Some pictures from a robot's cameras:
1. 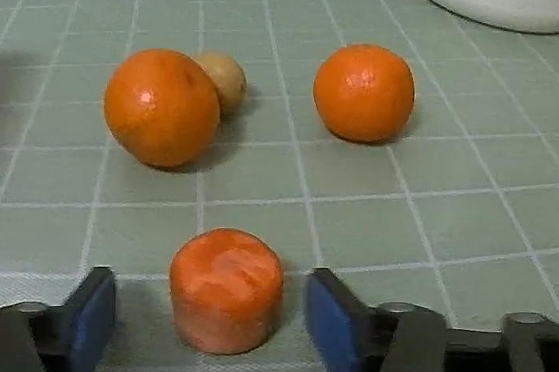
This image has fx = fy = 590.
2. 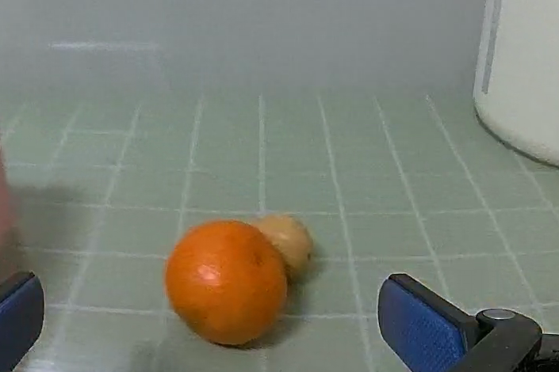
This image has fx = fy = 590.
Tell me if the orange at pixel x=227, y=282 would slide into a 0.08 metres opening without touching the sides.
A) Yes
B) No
A)
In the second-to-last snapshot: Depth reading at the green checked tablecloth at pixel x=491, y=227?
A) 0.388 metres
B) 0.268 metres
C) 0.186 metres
C)
